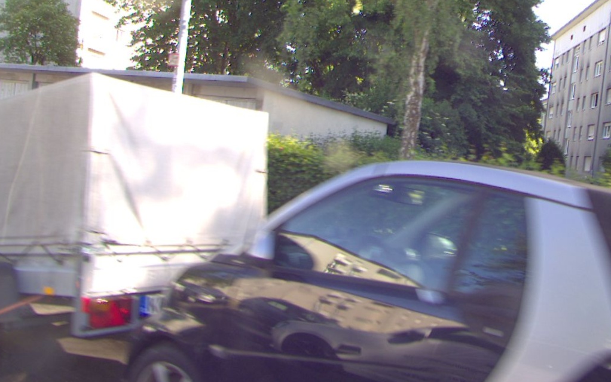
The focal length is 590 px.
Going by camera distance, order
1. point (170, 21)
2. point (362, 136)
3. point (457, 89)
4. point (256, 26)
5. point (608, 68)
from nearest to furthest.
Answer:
point (362, 136) < point (457, 89) < point (256, 26) < point (170, 21) < point (608, 68)

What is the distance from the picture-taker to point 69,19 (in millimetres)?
37507

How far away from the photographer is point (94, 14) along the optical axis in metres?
46.5

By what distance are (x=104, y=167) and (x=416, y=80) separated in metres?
10.0

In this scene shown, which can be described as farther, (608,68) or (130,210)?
(608,68)

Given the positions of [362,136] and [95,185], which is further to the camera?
[362,136]

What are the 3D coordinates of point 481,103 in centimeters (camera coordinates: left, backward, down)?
(-803, -2599, -387)

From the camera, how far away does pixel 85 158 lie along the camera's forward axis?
324cm

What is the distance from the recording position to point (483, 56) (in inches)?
1050

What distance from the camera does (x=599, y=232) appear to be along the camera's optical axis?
172 centimetres

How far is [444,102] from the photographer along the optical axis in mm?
25739

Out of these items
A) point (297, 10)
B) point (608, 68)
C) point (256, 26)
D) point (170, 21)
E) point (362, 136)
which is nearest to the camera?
point (297, 10)

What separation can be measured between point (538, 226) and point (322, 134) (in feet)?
51.8

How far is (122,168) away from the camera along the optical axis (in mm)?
3326

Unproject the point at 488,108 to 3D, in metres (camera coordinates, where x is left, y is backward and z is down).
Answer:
(-8.59, -26.77, -3.76)

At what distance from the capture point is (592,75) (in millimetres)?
48370

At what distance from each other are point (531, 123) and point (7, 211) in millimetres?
29788

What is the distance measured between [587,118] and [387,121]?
119 feet

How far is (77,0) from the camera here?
147 feet

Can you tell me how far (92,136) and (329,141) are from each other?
45.0 feet

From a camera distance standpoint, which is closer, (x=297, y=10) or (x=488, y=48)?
(x=297, y=10)

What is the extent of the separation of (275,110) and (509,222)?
46.9 feet

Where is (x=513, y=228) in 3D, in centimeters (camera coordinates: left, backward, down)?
(-70, -192, 12)
